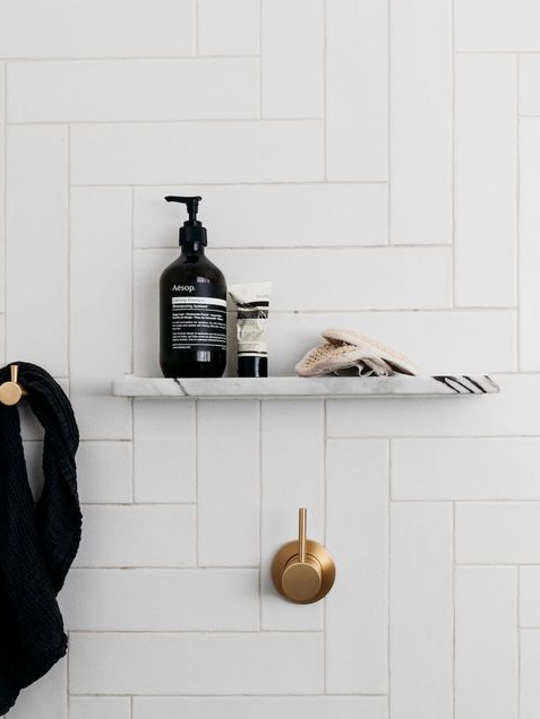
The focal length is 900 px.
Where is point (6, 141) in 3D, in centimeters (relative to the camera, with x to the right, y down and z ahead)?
(-34, -28, 119)

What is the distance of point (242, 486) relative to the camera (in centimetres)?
117

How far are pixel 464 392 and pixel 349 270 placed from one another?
23cm

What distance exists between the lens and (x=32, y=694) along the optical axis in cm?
114

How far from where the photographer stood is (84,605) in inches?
45.4

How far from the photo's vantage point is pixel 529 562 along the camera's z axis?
45.8 inches

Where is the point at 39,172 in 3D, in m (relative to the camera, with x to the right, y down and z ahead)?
(-0.30, -0.24, 1.19)

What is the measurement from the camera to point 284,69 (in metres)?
1.20

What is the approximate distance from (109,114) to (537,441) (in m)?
0.70

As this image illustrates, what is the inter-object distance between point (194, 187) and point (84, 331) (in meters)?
0.24

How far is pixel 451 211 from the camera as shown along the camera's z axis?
1.19m

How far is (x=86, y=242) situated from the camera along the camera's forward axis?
1187 mm

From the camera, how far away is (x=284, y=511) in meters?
1.17

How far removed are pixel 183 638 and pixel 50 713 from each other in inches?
7.9

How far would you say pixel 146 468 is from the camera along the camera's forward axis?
3.84ft

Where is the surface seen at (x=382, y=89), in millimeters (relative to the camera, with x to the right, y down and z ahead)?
(145, -349, 1202)

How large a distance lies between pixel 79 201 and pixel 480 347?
0.56 metres

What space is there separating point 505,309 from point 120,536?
58 cm
